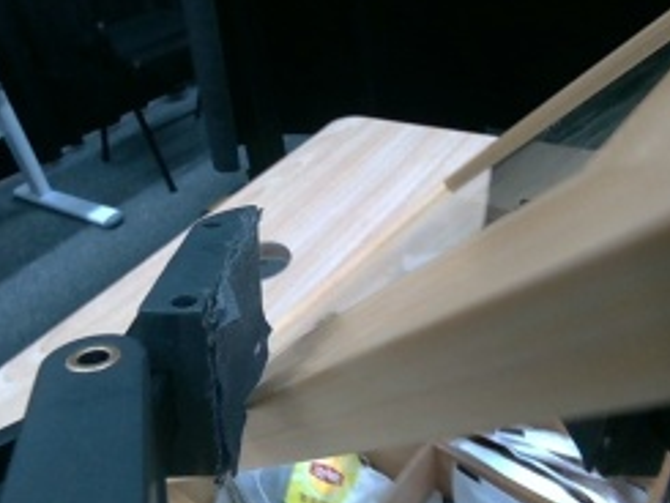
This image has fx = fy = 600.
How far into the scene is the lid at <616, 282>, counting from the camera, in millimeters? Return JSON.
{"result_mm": 52}
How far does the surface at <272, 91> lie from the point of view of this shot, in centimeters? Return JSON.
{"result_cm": 147.6}
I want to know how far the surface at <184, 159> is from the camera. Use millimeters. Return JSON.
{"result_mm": 2119}
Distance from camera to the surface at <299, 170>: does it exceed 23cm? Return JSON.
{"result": true}
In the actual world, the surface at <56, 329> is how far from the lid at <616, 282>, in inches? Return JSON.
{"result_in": 16.7}
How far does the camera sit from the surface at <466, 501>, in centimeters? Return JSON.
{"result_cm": 20.5}
